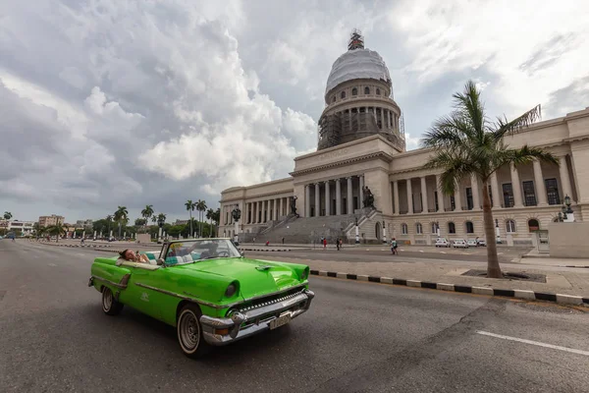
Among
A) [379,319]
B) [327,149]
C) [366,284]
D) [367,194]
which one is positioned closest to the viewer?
[379,319]

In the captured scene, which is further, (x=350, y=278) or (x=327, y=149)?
(x=327, y=149)

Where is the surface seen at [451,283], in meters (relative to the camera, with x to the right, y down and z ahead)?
(4.36, 2.42, 7.58)

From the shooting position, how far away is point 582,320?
4699mm

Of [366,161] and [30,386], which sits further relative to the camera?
[366,161]

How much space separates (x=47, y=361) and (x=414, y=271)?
9.92 metres

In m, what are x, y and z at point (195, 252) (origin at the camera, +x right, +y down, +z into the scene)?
(-1.62, 0.91, 4.46)

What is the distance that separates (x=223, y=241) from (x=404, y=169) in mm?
44347

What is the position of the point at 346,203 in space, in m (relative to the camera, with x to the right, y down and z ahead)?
(9.87, 1.41, 52.16)

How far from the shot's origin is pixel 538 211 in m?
33.7

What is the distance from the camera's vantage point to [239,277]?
10.9ft

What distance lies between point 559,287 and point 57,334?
35.0ft

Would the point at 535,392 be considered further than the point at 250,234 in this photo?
No

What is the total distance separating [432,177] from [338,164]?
50.4 feet

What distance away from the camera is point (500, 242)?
34.0 metres

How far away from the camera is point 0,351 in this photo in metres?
3.55

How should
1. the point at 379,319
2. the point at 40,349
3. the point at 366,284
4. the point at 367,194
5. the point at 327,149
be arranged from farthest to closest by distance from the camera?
1. the point at 327,149
2. the point at 367,194
3. the point at 366,284
4. the point at 379,319
5. the point at 40,349

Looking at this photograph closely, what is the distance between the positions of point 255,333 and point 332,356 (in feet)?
3.17

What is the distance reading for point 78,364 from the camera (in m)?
3.15

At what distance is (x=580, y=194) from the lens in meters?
31.1

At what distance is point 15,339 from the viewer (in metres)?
3.98

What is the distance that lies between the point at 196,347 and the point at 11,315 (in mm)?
4681

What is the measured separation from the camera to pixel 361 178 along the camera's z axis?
4612 centimetres
